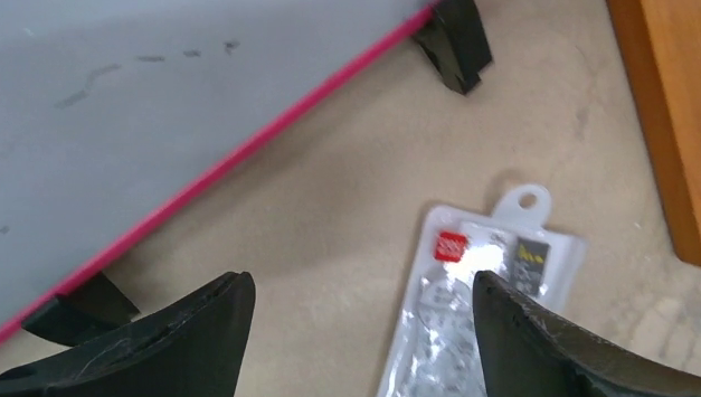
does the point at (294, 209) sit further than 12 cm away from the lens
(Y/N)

Y

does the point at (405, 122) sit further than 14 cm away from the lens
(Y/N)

Y

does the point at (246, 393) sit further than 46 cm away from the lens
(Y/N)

N

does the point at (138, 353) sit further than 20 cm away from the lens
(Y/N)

N

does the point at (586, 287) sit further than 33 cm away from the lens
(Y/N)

N

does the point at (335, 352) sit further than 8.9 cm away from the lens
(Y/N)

Y

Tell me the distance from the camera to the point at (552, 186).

21.5 cm

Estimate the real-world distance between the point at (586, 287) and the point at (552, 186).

5.6 cm

